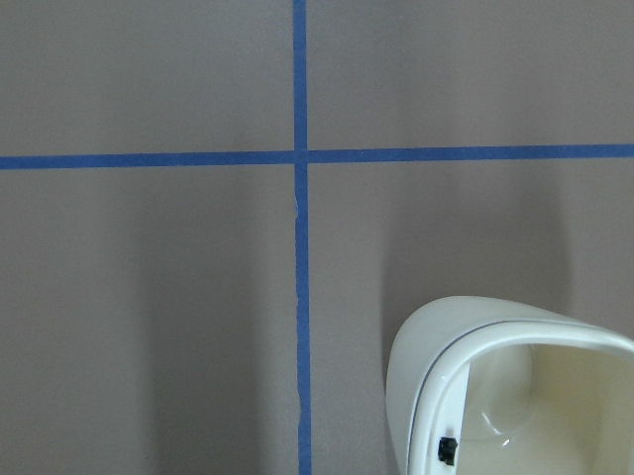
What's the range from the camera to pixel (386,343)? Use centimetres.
35.4
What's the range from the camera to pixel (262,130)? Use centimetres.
35.2
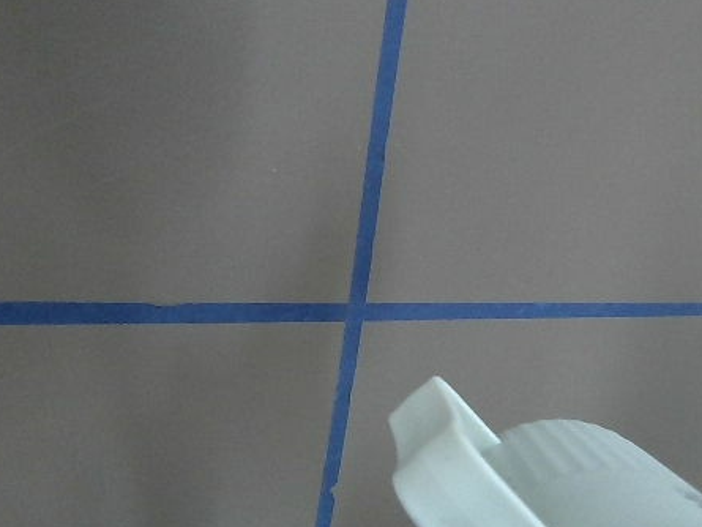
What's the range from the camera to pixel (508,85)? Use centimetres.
37.7
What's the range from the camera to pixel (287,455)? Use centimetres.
37.9
